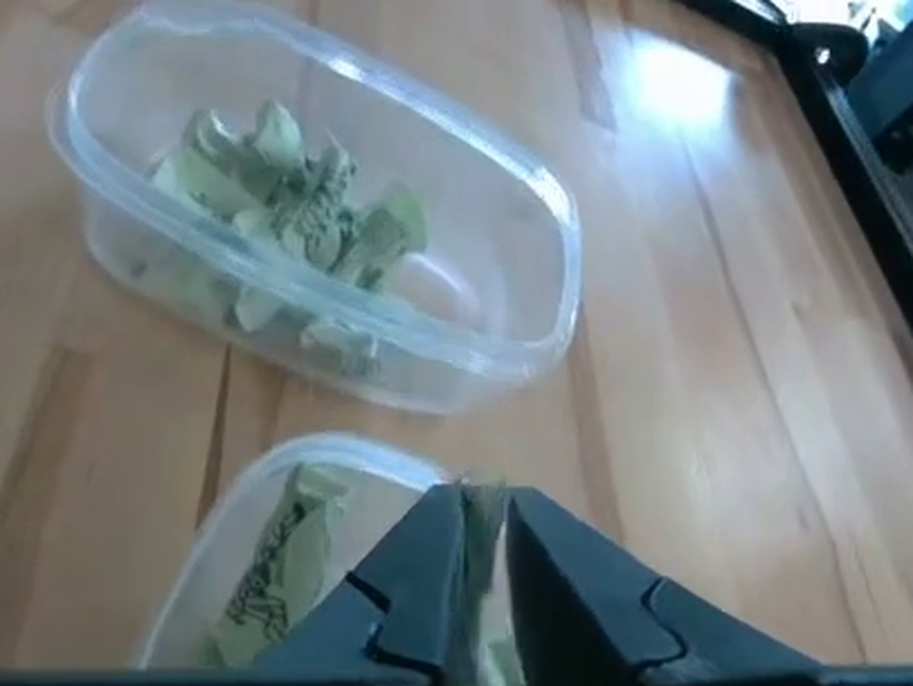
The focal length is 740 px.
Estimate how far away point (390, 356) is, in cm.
19.2
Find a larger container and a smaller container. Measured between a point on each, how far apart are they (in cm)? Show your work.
Larger container: pixel (187, 57), depth ≈ 21.4 cm
Smaller container: pixel (385, 475), depth ≈ 14.4 cm
Gap in the image plane ≈ 13.1 cm
Depth gap = 21.4 − 14.4 = 7.0 cm
Distance = √(gap in the image plane² + depth gap²) = √(13.1² + 7.0²) = 14.9 cm
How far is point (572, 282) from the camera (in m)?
0.219
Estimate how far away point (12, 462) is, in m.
0.168
